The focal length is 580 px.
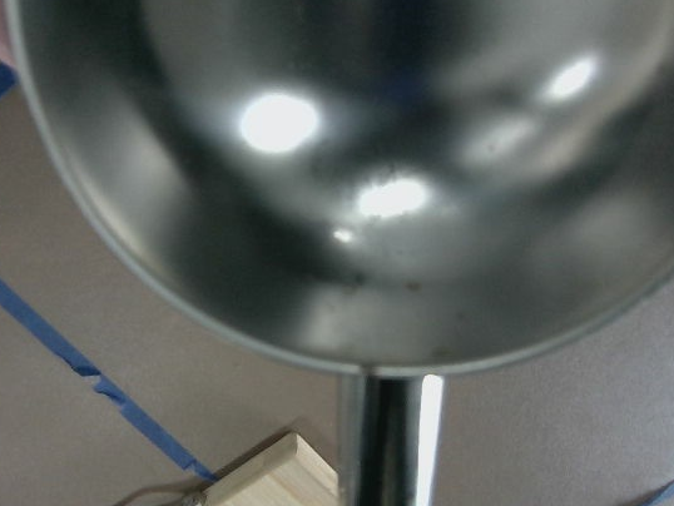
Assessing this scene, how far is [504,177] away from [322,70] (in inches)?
1.55

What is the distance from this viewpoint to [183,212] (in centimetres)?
10.4

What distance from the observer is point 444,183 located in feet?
0.356

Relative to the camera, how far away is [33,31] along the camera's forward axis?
0.323 feet

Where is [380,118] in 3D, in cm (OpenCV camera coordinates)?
(0.8, -2.6, 10.9)

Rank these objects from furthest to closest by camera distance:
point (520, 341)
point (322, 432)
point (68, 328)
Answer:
point (322, 432) → point (68, 328) → point (520, 341)

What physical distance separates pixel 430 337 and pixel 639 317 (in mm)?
251

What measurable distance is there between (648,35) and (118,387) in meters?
0.269

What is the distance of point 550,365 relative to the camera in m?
0.309

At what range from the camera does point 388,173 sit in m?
0.109

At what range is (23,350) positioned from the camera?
0.901 feet

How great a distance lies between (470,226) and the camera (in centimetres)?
10.7

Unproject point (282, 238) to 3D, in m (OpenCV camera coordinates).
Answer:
(-0.010, -0.003, 0.105)

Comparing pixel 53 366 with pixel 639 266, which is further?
pixel 53 366

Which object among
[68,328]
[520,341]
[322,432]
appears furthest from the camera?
[322,432]

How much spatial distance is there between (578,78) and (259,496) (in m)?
0.264

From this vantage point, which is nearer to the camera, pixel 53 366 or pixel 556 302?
pixel 556 302

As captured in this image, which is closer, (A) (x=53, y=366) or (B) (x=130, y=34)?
(B) (x=130, y=34)

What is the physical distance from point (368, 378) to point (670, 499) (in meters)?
0.351

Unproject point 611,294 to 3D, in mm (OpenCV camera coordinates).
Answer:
(49, 7, 104)

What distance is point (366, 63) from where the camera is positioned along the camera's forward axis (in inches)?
4.27

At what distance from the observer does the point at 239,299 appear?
10.0cm

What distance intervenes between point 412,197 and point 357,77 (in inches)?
0.98
